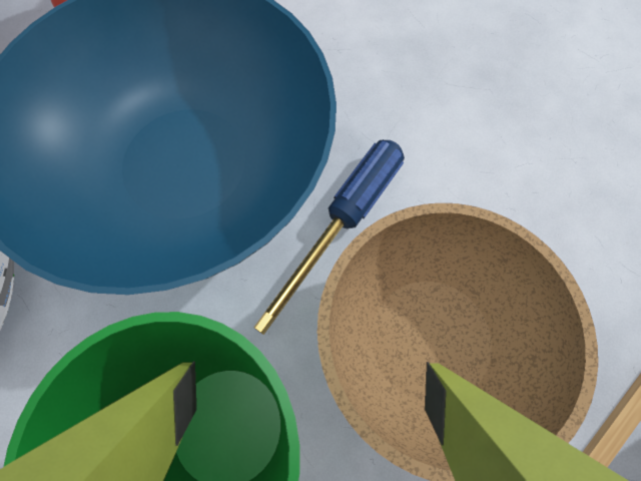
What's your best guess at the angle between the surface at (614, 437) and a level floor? 0 degrees
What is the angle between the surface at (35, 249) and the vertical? 24 degrees
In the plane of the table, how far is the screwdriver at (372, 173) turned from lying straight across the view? 55 degrees
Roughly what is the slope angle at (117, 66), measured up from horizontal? 44 degrees
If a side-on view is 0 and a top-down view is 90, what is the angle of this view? 71 degrees
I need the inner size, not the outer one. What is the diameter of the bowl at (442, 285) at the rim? 4.1 inches
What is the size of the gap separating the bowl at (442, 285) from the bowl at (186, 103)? 1.0 inches
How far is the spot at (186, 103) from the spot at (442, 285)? 7.5 inches
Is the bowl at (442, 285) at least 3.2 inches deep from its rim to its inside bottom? no
